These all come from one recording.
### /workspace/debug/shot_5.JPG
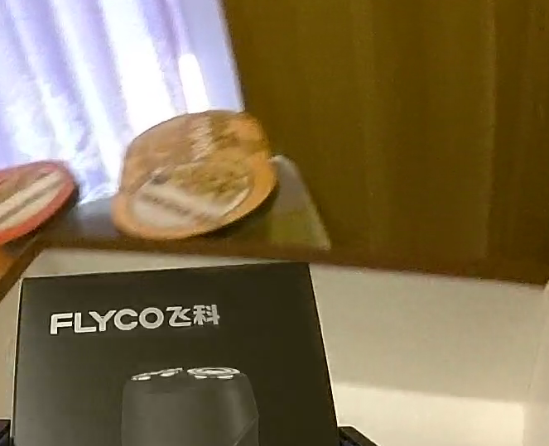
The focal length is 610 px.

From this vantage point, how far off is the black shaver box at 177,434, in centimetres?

11.6

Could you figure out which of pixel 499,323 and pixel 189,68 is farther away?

pixel 189,68

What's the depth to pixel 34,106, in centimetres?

135.2

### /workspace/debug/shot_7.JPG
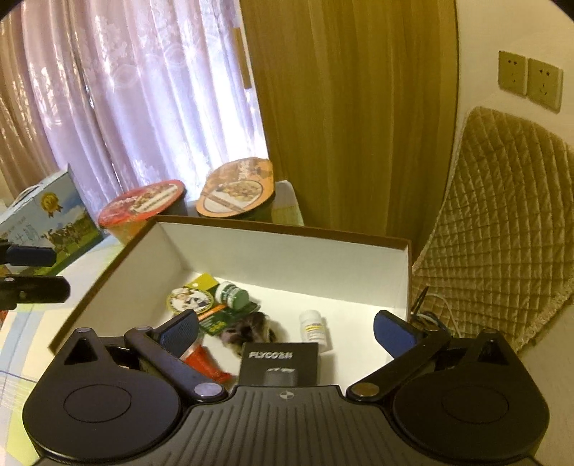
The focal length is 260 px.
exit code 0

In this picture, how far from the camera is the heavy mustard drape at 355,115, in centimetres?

52.1

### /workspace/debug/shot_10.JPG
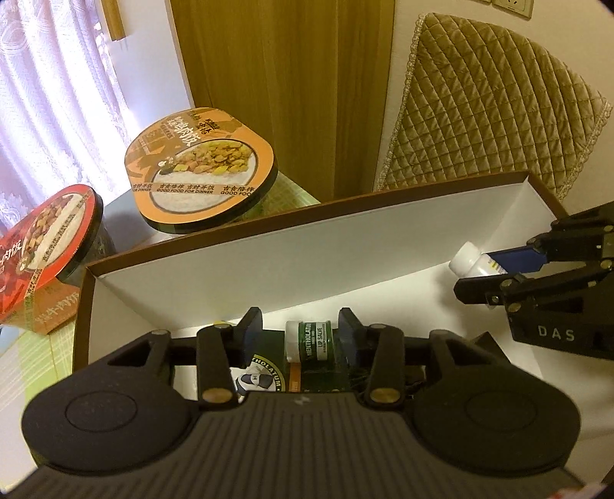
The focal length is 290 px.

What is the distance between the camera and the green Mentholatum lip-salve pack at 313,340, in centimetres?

19.3

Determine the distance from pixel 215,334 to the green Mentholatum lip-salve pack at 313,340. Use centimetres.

11.4

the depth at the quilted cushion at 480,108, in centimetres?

43.0

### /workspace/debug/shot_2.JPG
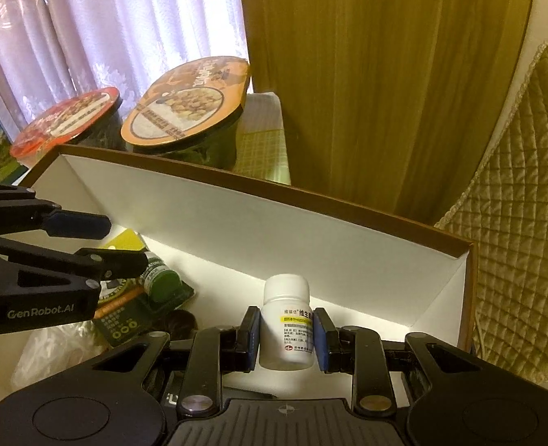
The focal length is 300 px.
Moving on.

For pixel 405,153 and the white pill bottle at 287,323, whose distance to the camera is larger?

pixel 405,153

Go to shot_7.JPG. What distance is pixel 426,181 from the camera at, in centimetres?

66.3

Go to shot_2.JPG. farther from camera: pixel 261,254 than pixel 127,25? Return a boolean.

False

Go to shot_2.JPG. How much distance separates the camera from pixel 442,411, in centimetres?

4.7

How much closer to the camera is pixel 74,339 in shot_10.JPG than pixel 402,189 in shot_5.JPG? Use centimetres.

62.6

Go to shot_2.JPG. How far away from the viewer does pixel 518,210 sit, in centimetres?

39.1

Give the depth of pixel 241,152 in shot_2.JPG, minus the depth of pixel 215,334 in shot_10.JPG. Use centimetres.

26.8

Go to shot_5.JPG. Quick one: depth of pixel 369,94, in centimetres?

66.3

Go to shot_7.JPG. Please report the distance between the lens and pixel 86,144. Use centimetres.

107.8

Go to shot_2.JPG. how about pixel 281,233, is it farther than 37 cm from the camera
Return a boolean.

False

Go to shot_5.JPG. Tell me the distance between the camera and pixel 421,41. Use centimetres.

64.3

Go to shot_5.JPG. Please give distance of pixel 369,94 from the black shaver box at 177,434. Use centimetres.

59.0

